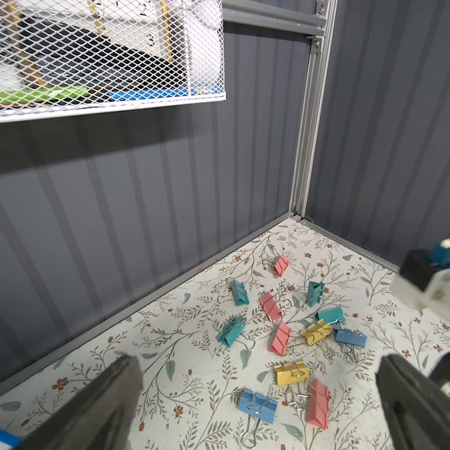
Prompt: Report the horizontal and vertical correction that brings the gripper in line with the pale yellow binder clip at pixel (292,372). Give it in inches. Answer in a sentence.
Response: It needs 2.2 inches to the right and 10.6 inches down.

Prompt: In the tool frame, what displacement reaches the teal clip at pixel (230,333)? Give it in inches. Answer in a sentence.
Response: The TCP reaches the teal clip at pixel (230,333) after a tool-frame translation of 1.7 inches to the left, 10.1 inches down and 9.4 inches forward.

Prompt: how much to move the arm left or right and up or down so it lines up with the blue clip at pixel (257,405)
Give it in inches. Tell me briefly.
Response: 0.1 inches to the right and 10.9 inches down, roughly.

